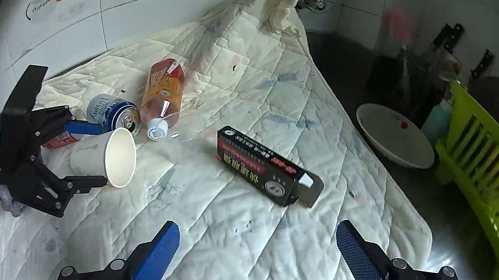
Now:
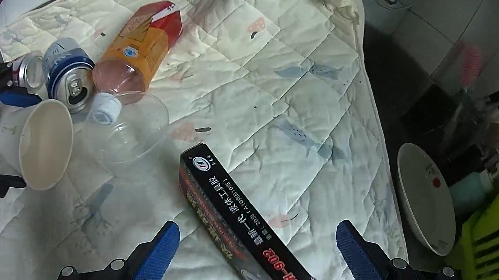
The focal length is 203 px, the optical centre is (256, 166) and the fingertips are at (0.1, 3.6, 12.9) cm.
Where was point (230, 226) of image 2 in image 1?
[251, 152]
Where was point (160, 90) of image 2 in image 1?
[185, 116]
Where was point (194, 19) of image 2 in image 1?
[191, 67]
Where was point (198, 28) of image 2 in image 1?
[196, 72]
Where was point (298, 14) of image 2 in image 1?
[258, 45]
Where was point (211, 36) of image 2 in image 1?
[207, 76]
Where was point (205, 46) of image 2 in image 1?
[204, 84]
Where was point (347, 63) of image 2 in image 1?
[301, 66]
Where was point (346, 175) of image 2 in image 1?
[319, 134]
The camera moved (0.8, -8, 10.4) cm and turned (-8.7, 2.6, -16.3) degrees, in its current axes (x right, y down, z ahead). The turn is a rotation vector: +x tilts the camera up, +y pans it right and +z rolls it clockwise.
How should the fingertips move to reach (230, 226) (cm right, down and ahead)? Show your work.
Same point in image 1: (251, 152)
Lens distortion: small
With the camera's turn undone = (251, 152) rotated by (8.7, -2.6, 16.3) degrees = (250, 119)
Parallax in y = 119 - 226 = -107 px
Pixels from centre = 119 - 166 = -47 px
Depth = (focal length * move down - pixels from centre * move ahead) / parallax = (203 * (-8) - (-47) * 10.4) / (-107) = (-1624 - (-488.8)) / (-107) = -1135.2 / (-107) = 10.6 cm
Right of the camera = (x - centre x) * depth / focal length = (230 - 256) * 10.6 / 203 = -1.4 cm
Down from the camera = (y - centre y) * depth / focal length = (226 - 166) * 10.6 / 203 = 3.1 cm
From the fingertips = (right, down, depth) - fingertips = (-1.4, 3.1, 10.6) - (0.1, 3.6, 12.9) = (-1.5, -0.5, -2.3) cm
Between the fingers? maybe
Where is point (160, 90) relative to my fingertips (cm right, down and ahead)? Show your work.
Same point in image 1: (185, 116)
Lens distortion: too large to triangulate
Depth ~ 19.6 cm
Right of the camera ~ -10.7 cm
Down from the camera ~ -8.4 cm
From the fingertips = (right, down, depth) - fingertips = (-10.7, -8.4, 19.6) - (0.1, 3.6, 12.9) = (-10.8, -12.0, 6.7) cm
Between the fingers? no
